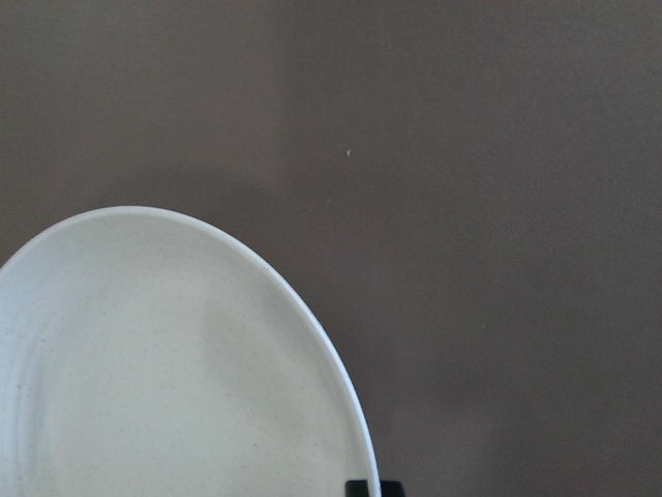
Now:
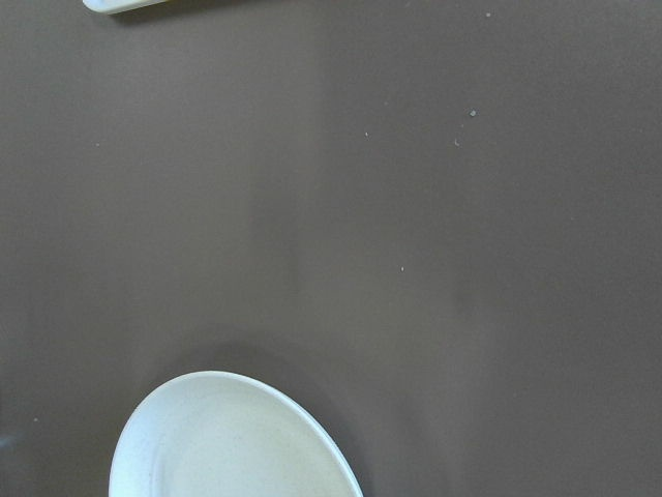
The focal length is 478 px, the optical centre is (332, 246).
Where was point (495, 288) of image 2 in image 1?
[472, 180]
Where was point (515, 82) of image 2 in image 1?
out of view
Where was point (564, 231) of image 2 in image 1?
[573, 103]
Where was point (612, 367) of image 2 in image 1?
[619, 292]
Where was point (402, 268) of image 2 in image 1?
[349, 151]
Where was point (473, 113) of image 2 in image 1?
out of view
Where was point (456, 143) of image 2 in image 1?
out of view
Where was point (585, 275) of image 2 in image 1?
[596, 166]
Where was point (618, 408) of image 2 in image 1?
[620, 348]
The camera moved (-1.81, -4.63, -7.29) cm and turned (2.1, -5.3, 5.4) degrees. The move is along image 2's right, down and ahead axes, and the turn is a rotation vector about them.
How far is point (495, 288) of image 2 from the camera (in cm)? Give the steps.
In image 1: (472, 180)
Lens distortion: small
With the camera's turn undone = (472, 180) rotated by (-2.1, 5.3, -5.4) degrees = (514, 181)
Disparity in y = 181 - 288 = -107 px
Pixels from centre = 181 - 246 = -65 px
Depth = (focal length * move down - pixels from centre * move ahead) / disparity = (478 * (-4.63) - (-65) * (-7.29)) / (-107) = (-2213.14 - 473.85) / (-107) = -2686.99 / (-107) = 25.1 cm
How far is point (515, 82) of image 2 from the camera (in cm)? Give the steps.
In image 1: out of view, so can't triangulate
Depth by eye ≈ 24.8 cm
